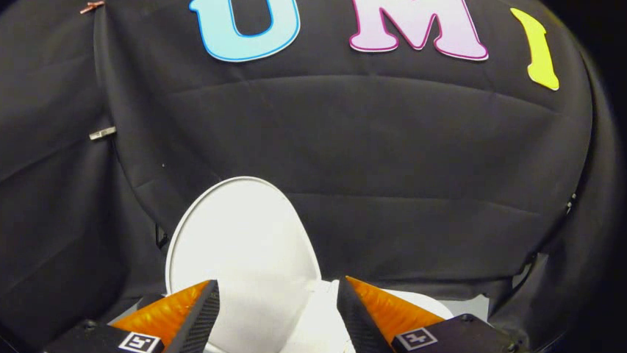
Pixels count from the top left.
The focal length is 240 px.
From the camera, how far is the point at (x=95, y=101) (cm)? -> 61.6 cm
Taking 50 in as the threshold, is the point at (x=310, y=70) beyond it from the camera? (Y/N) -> N
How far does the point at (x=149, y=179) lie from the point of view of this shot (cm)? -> 84.0 cm
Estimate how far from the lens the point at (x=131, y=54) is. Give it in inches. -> 23.3 in
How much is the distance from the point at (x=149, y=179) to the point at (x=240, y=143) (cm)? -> 48.9 cm
